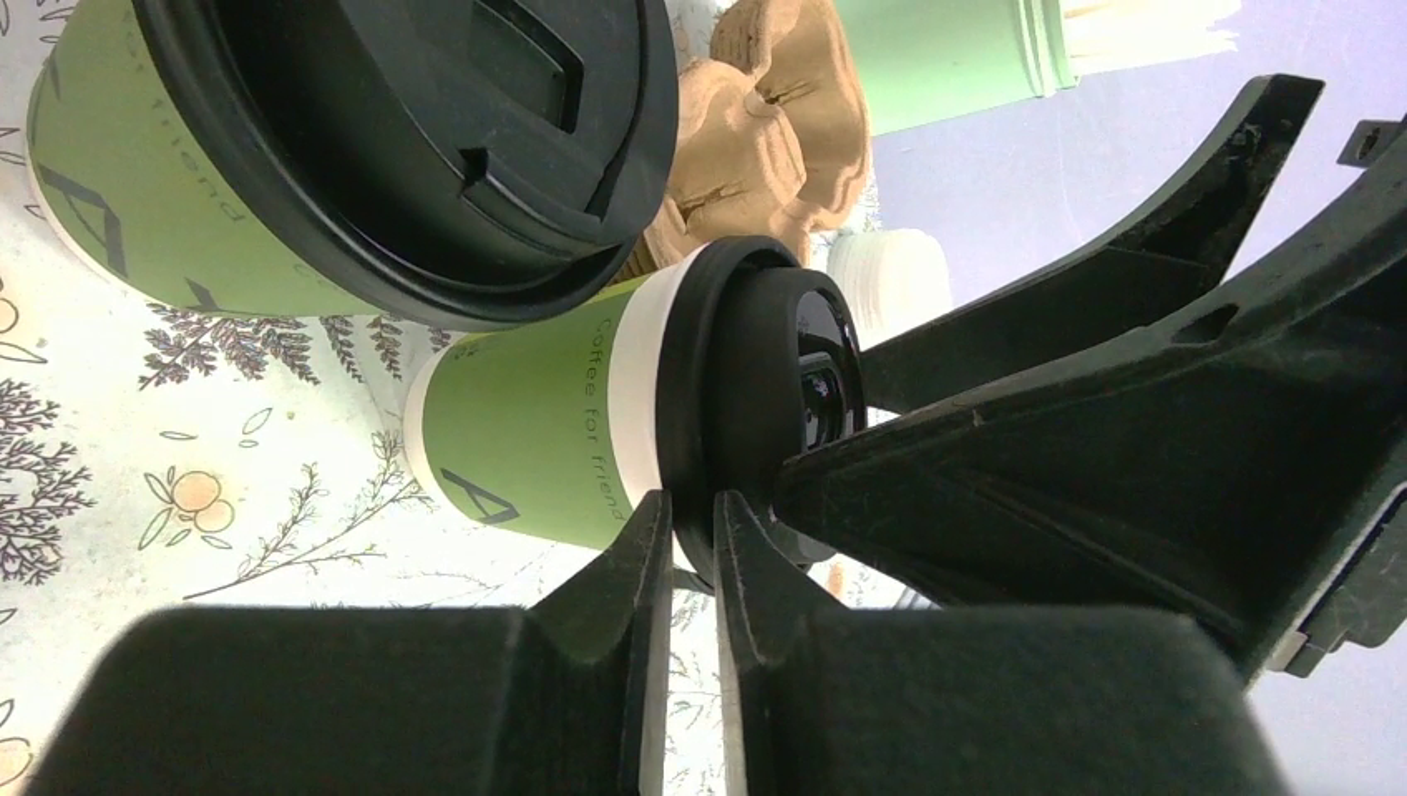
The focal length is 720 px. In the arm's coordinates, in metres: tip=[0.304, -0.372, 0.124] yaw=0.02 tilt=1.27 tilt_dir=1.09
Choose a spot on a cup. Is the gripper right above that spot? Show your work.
Cup: pixel (686, 382)
Where the gripper would land: (696, 495)
Gap right in the picture: about -0.011 m
Gap up in the picture: about 0.022 m
Picture right, in the arm's axes = (cos(yaw), sin(yaw)) = (cos(0.02), sin(0.02)) = (1.000, 0.020)
Picture up, in the arm's axes = (-sin(yaw), cos(yaw)) = (-0.020, 1.000)
Move = gap right * picture right + gap up * picture up = -0.011 * (1.000, 0.020) + 0.022 * (-0.020, 1.000) = (-0.011, 0.022) m
Target = tip + move = (0.304, -0.372) + (-0.011, 0.022) = (0.293, -0.350) m
Distance to move = sqrt((-0.011)^2 + 0.022^2) = 0.025 m
Lined up (within 0.02 m)? 0.025 >= 0.02, so no
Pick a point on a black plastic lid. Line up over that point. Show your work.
Black plastic lid: pixel (437, 133)
Where the gripper would land: (696, 495)
Gap right in the picture: about -0.075 m
Gap up in the picture: about 0.044 m
Picture right, in the arm's axes = (cos(yaw), sin(yaw)) = (cos(0.02), sin(0.02)) = (1.000, 0.020)
Picture up, in the arm's axes = (-sin(yaw), cos(yaw)) = (-0.020, 1.000)
Move = gap right * picture right + gap up * picture up = -0.075 * (1.000, 0.020) + 0.044 * (-0.020, 1.000) = (-0.076, 0.042) m
Target = tip + move = (0.304, -0.372) + (-0.076, 0.042) = (0.228, -0.330) m
Distance to move = sqrt((-0.076)^2 + 0.042^2) = 0.087 m
Lined up already (within 0.02 m)? 0.087 >= 0.02, so no
